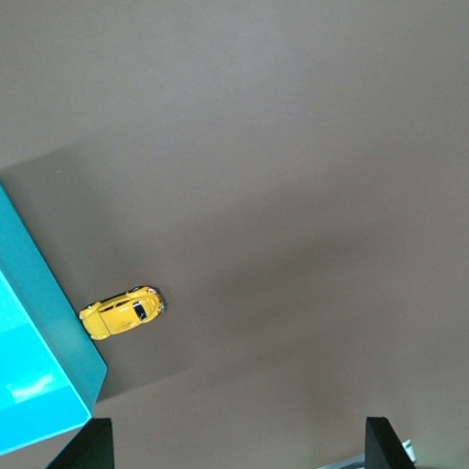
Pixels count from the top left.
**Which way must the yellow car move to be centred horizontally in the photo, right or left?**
right

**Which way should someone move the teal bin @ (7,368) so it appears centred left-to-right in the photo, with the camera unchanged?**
right

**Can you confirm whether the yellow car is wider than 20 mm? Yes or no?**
yes

